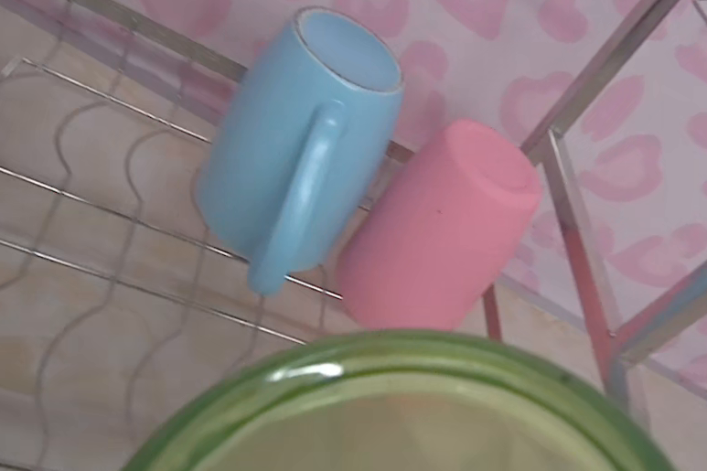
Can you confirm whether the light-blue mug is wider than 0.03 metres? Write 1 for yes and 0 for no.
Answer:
1
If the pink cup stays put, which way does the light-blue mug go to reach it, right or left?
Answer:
Right.
